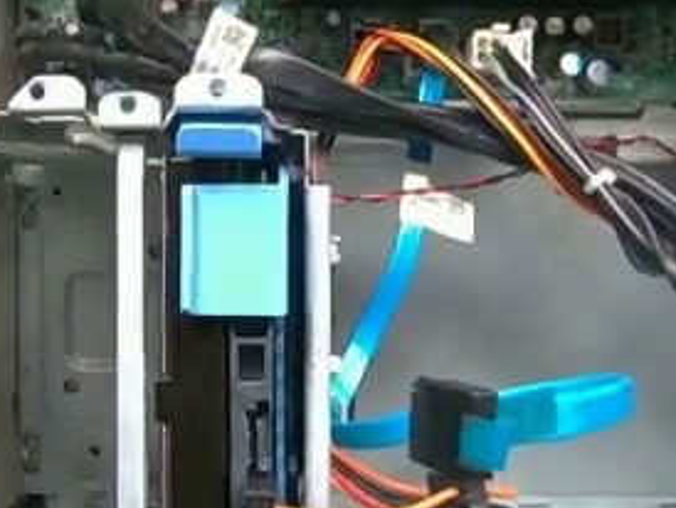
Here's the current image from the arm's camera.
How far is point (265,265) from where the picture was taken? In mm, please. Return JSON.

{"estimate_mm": 195}

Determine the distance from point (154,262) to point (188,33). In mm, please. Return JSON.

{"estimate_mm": 150}

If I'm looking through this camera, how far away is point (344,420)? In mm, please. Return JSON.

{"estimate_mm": 263}

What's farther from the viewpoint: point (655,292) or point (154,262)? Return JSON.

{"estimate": "point (655,292)"}

